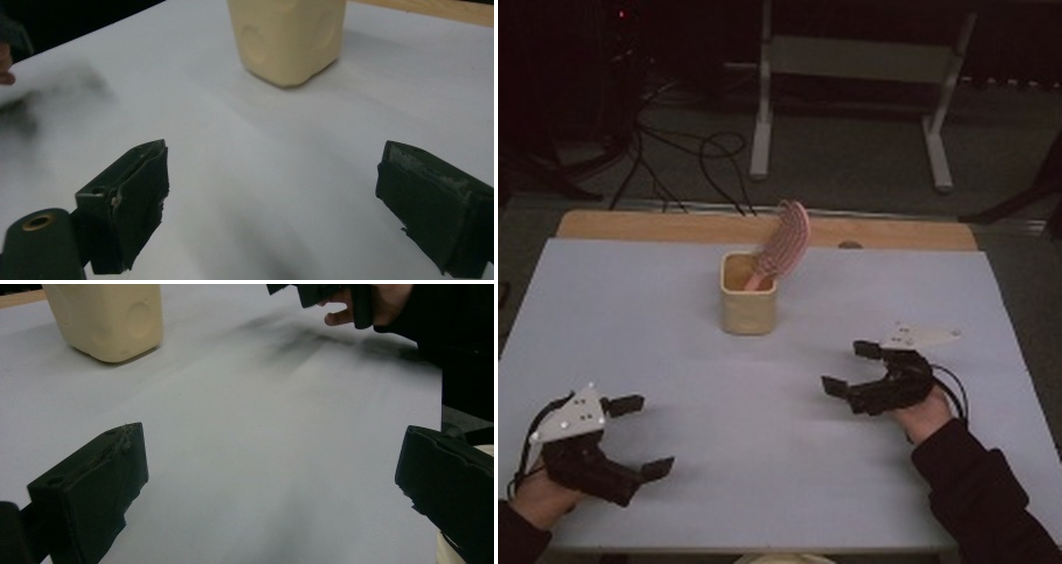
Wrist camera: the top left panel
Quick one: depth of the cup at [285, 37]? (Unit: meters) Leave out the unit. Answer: 0.195
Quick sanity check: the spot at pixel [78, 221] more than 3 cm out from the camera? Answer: Yes
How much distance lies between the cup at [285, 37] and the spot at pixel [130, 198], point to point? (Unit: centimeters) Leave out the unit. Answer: 17.0
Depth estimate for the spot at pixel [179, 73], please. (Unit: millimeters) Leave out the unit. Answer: 298
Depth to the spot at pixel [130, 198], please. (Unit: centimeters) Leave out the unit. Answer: 6.6
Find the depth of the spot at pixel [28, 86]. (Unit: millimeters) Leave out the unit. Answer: 351
